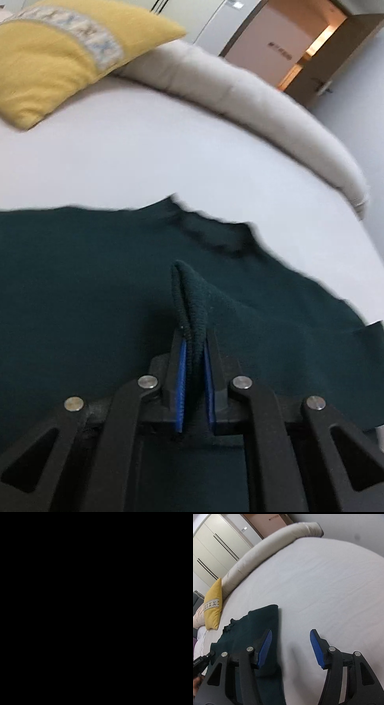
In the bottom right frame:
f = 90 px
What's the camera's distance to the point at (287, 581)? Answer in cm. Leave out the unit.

27.1

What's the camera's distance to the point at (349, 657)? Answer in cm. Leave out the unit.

6.4

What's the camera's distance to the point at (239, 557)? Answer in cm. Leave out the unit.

172.1

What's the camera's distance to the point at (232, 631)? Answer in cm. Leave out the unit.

30.3

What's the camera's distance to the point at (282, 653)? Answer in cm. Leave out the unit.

15.4

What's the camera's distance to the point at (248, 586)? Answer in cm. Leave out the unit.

46.6

